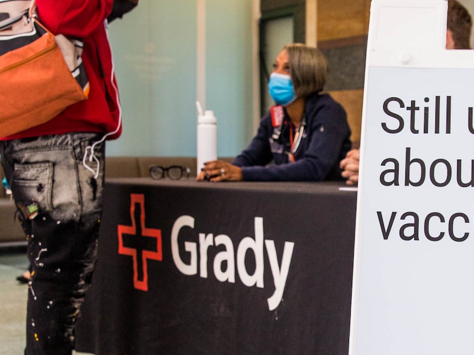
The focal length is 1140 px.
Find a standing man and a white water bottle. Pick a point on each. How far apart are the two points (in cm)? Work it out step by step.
Standing man: pixel (68, 137), depth: about 331.4 cm
White water bottle: pixel (205, 137), depth: about 434.1 cm
Gap across the image: about 28.9 cm
Depth gap = 434.1 - 331.4 = 102.7 cm
Total distance = sqrt(gap across the image^2 + depth gap^2) = sqrt(28.9^2 + 102.7^2) = 106.7 cm
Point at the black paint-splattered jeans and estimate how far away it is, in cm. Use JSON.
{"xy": [54, 246], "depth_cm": 334.0}
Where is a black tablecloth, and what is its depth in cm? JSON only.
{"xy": [235, 311], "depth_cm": 333.3}
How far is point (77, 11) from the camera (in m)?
3.198
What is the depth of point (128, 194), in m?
3.841
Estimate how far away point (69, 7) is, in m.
3.186
